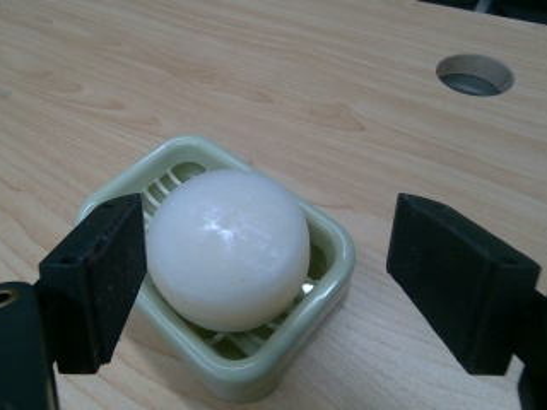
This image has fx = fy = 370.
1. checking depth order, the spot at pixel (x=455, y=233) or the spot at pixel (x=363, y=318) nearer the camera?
spot at pixel (x=455, y=233)
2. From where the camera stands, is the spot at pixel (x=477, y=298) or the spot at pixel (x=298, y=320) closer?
spot at pixel (x=477, y=298)
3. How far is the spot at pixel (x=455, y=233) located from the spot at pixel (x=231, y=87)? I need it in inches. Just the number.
9.0
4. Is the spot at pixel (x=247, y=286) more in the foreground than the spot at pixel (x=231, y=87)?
yes
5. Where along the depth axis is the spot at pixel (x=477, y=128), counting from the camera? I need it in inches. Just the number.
9.7
